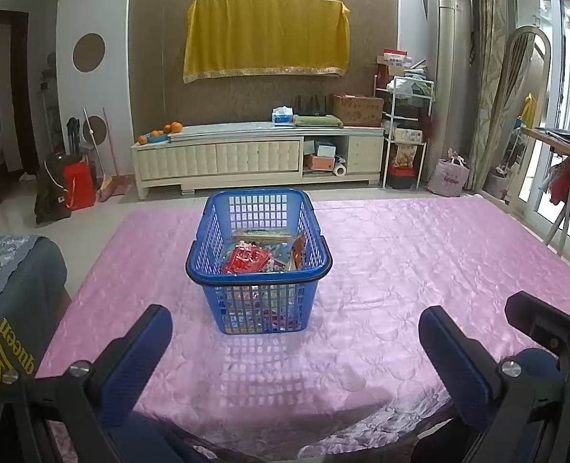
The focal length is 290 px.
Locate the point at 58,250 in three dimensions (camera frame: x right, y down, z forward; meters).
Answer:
(-0.676, 0.065, 0.673)

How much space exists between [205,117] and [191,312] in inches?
72.84

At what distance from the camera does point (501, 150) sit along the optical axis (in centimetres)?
193.3

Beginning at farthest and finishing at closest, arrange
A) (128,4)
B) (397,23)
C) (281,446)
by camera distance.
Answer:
(397,23) → (128,4) → (281,446)

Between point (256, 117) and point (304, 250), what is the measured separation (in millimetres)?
1784

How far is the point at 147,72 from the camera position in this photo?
1704mm

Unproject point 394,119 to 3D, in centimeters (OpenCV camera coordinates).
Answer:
(74.1, -75.6, 176.9)

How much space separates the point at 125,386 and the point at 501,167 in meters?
2.843

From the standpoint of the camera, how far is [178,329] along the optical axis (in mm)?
400

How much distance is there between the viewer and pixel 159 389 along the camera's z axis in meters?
0.306

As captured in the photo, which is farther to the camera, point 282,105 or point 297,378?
point 282,105

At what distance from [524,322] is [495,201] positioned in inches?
90.50

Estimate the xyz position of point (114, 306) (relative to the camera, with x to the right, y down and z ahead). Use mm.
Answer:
(-293, 132, 428)

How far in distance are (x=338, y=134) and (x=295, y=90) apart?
48.6 centimetres

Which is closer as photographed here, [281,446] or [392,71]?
[281,446]

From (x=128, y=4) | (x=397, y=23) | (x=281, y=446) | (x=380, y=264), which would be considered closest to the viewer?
(x=281, y=446)

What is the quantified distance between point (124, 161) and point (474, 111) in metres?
2.743

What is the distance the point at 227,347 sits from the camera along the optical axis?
376 mm

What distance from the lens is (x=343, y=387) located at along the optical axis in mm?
321

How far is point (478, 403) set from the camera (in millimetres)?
61

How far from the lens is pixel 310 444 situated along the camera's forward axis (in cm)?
29.8

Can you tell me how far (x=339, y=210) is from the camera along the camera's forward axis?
744 mm

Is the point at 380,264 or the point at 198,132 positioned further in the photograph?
the point at 198,132
